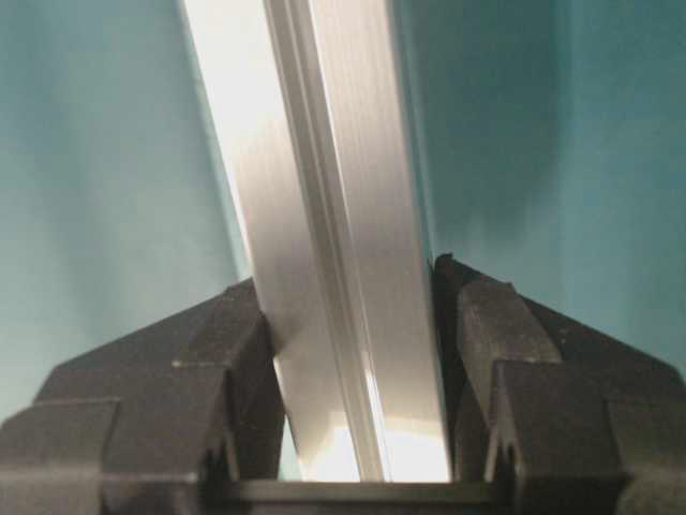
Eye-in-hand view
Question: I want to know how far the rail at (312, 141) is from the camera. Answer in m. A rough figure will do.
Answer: Maybe 0.11 metres.

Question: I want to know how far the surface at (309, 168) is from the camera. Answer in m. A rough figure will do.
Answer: Maybe 0.11 metres.

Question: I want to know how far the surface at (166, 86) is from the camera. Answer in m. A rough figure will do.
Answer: Maybe 0.23 metres.

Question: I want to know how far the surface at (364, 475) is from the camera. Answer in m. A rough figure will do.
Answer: Maybe 0.13 metres.

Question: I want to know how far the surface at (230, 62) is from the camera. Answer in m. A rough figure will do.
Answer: Maybe 0.11 metres.

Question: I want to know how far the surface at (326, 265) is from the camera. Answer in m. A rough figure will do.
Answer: Maybe 0.12 metres.

